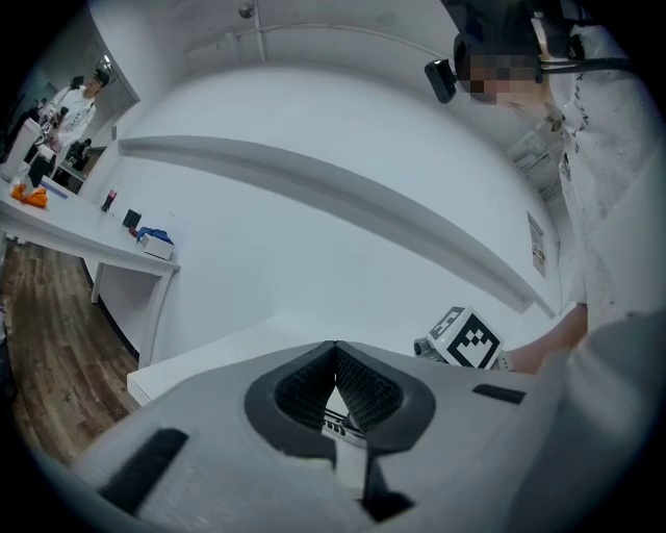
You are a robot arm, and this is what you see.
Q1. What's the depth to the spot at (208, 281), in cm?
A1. Somewhere near 65.5 cm.

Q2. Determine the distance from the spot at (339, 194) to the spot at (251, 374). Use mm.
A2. Looks like 846 mm.

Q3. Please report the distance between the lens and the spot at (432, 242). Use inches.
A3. Approximately 30.8 in.

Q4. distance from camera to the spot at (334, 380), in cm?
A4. I'd estimate 10.0 cm.

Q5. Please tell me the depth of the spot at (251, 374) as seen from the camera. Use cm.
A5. I'd say 6.3 cm.

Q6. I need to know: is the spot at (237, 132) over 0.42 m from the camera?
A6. Yes.

